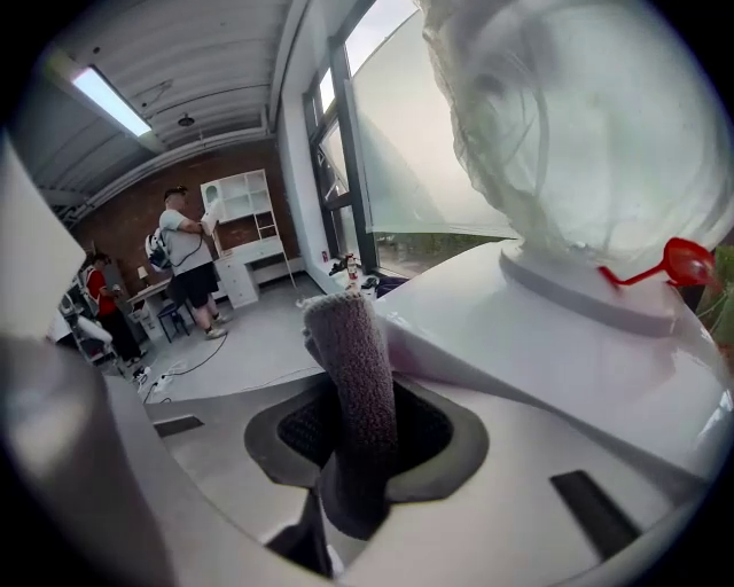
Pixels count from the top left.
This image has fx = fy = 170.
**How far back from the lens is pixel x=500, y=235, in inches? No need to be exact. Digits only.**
23

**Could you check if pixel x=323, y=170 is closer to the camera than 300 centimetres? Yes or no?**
yes

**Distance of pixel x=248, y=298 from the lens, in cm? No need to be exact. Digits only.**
239

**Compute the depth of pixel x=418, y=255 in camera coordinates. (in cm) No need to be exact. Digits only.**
107

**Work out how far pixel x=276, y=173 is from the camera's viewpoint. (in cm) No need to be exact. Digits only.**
236

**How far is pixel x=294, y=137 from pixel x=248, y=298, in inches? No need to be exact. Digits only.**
92

